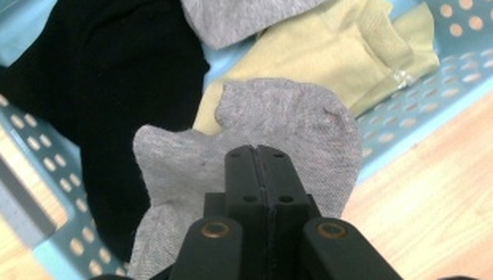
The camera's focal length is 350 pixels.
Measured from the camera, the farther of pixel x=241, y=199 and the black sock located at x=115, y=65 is the black sock located at x=115, y=65.
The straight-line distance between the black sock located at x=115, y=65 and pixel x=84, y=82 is 2cm.
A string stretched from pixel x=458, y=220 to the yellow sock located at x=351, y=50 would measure 17cm.
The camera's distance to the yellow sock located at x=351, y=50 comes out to 23cm.
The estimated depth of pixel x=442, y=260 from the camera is 29cm.
